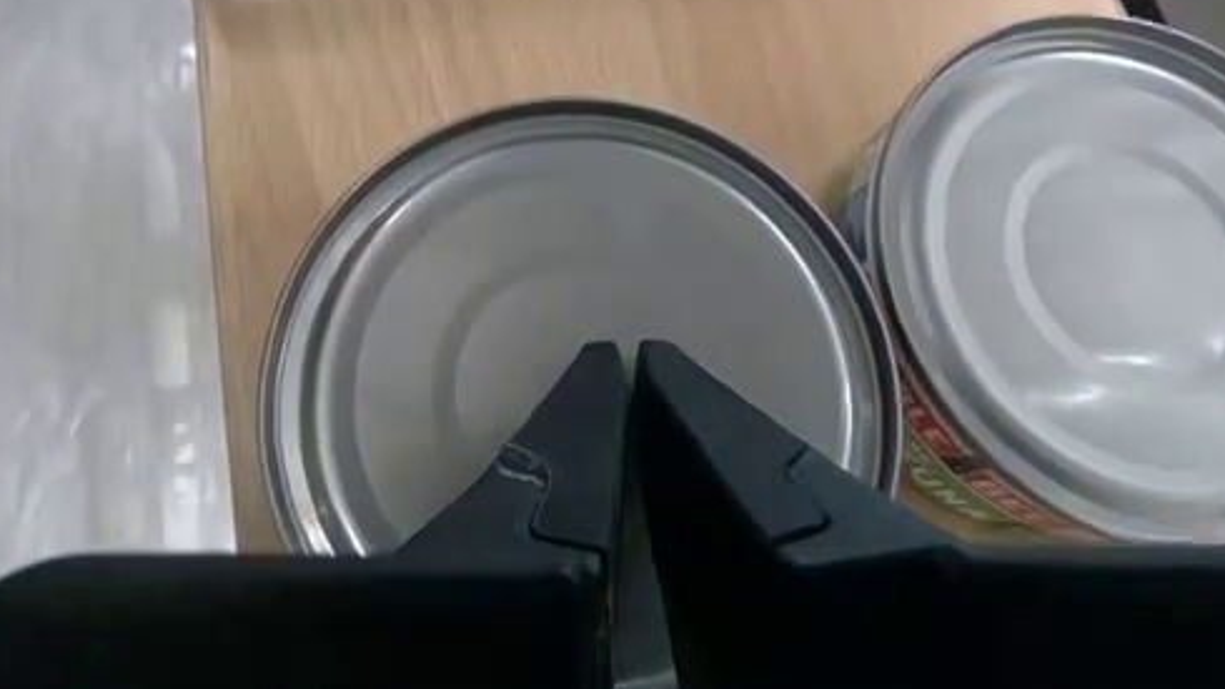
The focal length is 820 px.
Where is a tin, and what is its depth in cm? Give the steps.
Pixel: (574, 224)
Endpoints: (268, 351), (862, 277)
Apparent span = √((862 - 268)² + (351 - 277)²) = 599 px
Actual span ≈ 7.9 cm
Depth = focal length · actual span / apparent span = 820 · 7.9 / 599 = 10.8 cm
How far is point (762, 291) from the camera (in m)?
0.111
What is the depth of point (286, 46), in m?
0.157
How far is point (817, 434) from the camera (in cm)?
10.6
